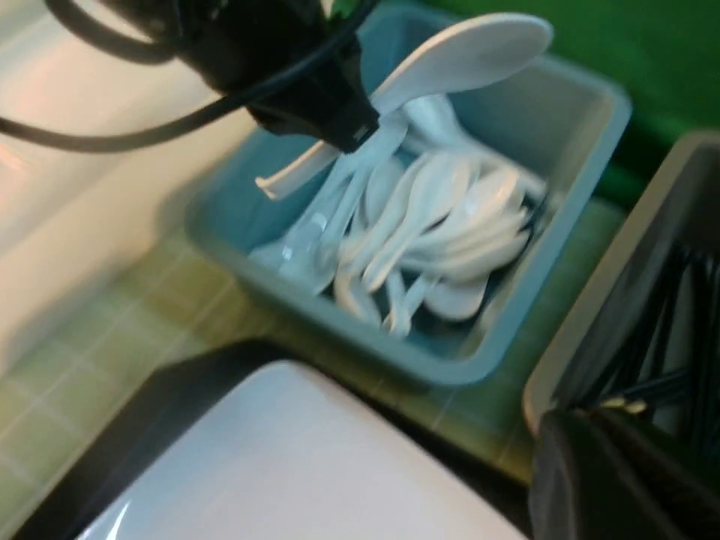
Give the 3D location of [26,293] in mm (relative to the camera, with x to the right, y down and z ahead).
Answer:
(-220, 16, 444)

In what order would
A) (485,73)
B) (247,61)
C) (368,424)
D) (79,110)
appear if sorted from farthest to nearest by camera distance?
1. (79,110)
2. (368,424)
3. (485,73)
4. (247,61)

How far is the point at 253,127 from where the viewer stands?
0.567 m

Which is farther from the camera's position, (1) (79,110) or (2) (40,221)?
(1) (79,110)

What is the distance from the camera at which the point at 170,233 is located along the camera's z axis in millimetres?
555

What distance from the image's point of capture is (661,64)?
51.2 centimetres

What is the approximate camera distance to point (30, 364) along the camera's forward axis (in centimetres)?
48.0

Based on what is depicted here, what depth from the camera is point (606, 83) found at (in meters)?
0.540

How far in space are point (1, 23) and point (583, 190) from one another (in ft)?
1.979

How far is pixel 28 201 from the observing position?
0.384 meters

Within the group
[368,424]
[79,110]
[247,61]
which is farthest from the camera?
[79,110]

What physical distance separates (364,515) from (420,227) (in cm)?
21.2

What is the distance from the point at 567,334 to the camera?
414mm

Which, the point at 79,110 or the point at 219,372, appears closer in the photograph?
the point at 219,372

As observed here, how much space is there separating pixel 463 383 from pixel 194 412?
182 millimetres

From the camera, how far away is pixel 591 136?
53.1cm

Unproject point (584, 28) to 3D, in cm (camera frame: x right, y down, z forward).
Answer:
(17.0, -18.3, 52.7)

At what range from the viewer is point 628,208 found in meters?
0.590

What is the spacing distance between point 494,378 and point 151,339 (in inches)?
9.92

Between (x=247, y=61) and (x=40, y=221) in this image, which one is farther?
(x=40, y=221)

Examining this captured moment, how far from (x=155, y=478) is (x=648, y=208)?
37.7 centimetres

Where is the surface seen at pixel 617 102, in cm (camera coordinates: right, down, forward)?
(19.6, -12.8, 52.9)

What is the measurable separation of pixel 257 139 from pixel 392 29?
17.5cm
